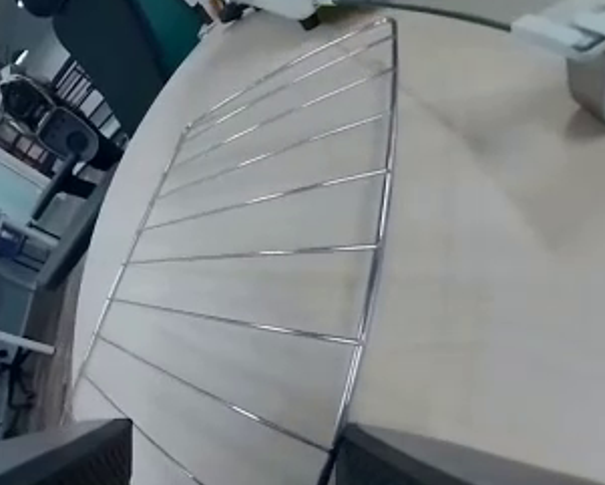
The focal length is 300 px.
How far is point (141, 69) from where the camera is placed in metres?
0.503

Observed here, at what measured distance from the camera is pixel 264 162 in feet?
0.658

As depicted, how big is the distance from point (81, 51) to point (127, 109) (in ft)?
0.664

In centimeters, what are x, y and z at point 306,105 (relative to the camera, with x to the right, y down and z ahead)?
(0.5, -9.6, 21.0)

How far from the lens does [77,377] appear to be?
7.38 inches

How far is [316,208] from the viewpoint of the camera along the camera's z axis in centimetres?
15.9

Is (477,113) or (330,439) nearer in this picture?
(330,439)

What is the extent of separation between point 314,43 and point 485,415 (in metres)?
0.286

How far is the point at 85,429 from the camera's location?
58mm

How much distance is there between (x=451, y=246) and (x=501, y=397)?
0.057 meters

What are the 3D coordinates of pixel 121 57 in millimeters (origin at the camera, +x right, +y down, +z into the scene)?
(-345, -391, 505)

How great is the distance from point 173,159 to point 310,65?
0.152m

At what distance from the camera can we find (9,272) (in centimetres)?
213.9

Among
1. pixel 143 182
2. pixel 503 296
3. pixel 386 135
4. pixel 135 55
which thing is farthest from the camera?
pixel 135 55

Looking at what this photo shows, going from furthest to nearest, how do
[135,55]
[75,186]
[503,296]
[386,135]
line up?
[75,186], [135,55], [386,135], [503,296]

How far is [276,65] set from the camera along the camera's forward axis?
10.44 inches

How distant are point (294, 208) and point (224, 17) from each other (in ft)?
1.371

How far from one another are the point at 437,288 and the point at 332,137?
10.8 centimetres

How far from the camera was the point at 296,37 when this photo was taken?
0.277 meters

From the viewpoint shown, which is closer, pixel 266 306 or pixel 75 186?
pixel 266 306

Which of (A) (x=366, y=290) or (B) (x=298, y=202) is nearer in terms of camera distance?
(A) (x=366, y=290)

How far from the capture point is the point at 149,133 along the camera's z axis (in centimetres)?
35.3

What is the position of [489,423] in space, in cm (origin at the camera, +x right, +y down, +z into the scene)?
(6.1, 5.4, 8.2)
